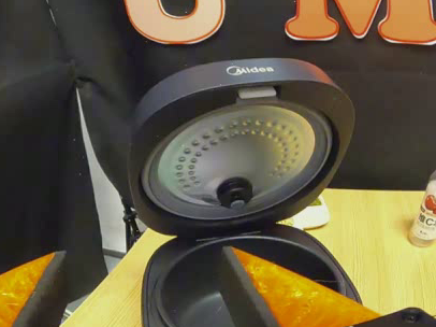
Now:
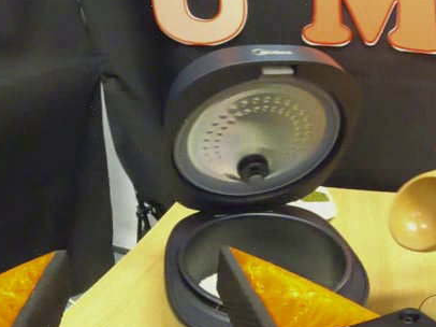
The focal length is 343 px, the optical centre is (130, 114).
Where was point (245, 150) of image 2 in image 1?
[225, 174]
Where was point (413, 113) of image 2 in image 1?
[408, 109]
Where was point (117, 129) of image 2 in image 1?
[96, 135]
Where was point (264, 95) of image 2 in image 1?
[243, 117]
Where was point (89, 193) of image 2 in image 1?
[74, 199]
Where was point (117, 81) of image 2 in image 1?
[93, 85]
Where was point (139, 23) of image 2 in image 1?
[111, 22]
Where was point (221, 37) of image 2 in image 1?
[199, 34]
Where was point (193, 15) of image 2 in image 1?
[168, 12]
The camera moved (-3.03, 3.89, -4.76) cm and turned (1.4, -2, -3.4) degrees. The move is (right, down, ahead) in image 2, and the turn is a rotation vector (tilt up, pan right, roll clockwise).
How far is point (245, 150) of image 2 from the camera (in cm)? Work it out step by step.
Same point in image 1: (225, 174)
Lens distortion: too large to triangulate
Depth by eye: about 40.5 cm
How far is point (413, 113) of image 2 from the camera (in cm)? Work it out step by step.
Same point in image 1: (408, 109)
Lens distortion: too large to triangulate
Depth by eye: about 59.1 cm
